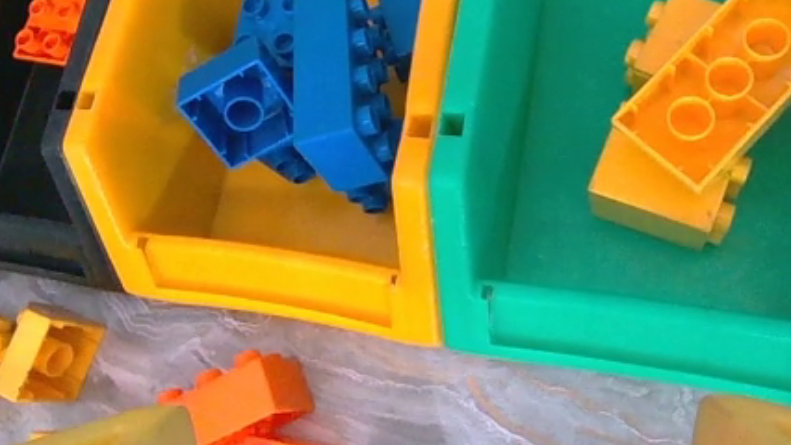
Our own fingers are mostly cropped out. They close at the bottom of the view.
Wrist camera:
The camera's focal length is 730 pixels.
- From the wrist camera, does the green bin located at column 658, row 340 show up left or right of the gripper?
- Right for the green bin located at column 658, row 340.
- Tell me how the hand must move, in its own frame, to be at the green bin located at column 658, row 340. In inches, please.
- In the end effector's own frame, reaching the green bin located at column 658, row 340 takes a move of 2.4 inches to the right, 2.4 inches down and 3.6 inches forward.
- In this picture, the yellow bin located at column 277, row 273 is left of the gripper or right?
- Looks like left.
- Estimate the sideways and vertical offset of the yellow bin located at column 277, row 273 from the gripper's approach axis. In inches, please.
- You'd move 2.1 inches to the left and 2.4 inches down.
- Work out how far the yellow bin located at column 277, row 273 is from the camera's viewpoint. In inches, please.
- Approximately 9.3 inches.
